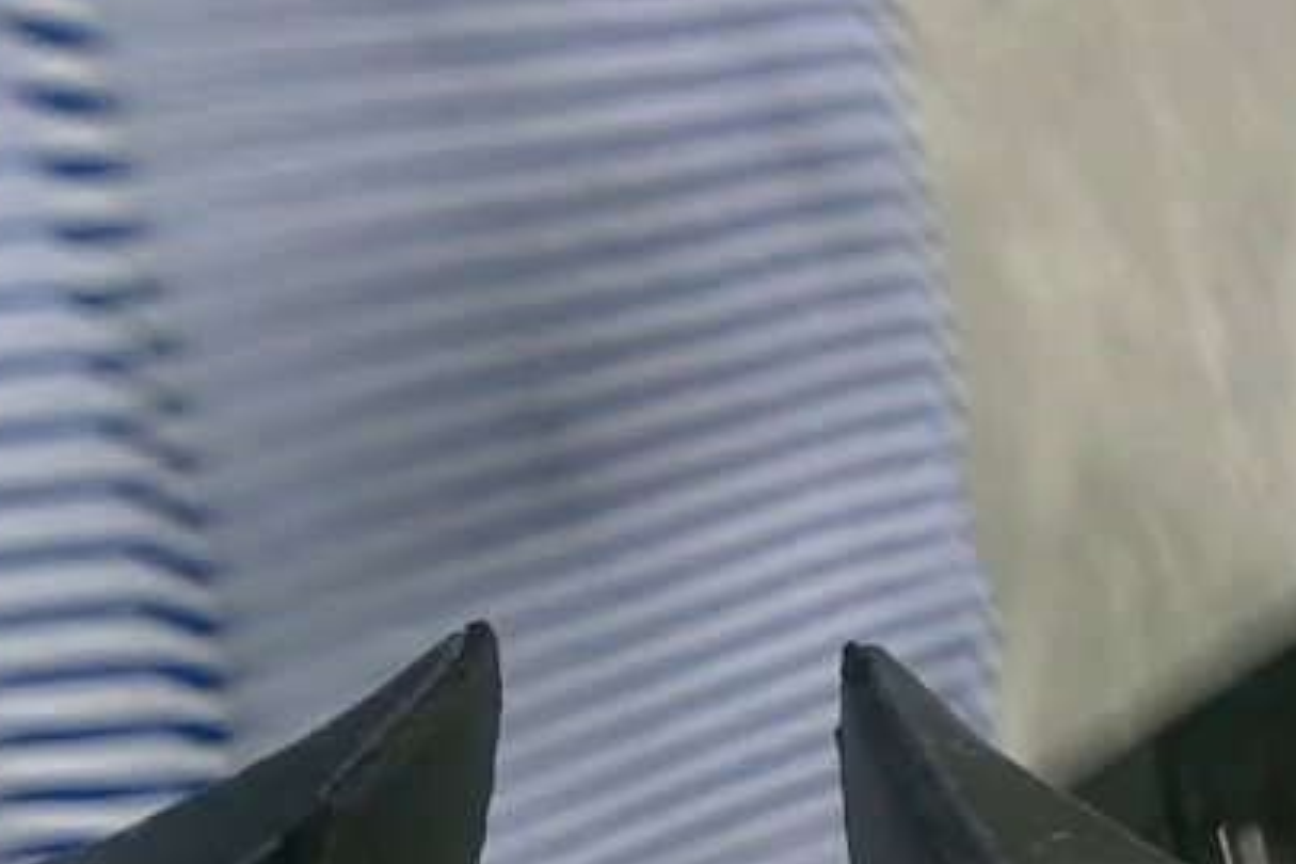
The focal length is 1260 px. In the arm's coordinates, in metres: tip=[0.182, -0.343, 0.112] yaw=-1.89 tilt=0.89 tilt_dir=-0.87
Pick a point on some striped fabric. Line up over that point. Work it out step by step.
Striped fabric: at (504, 212)
Going straight down, the gripper lands at: (397, 541)
Offset right in the image ≈ 0.021 m
Offset up in the image ≈ 0.060 m
Image right, in the arm's axes = (cos(yaw), sin(yaw)) = (cos(-1.89), sin(-1.89)) = (-0.314, -0.949)
Image up, in the arm's axes = (-sin(yaw), cos(yaw)) = (0.949, -0.314)
Move = offset right · image right + offset up · image up = 0.021 · (-0.314, -0.949) + 0.060 · (0.949, -0.314) = (0.050, -0.039) m
Target = tip + move = (0.182, -0.343) + (0.050, -0.039) = (0.232, -0.382) m
Length of the move = √(0.050² + (-0.039)²) = 0.063 m
Lined up to begin with (within 0.02 m)? 0.063 ≥ 0.02, so no
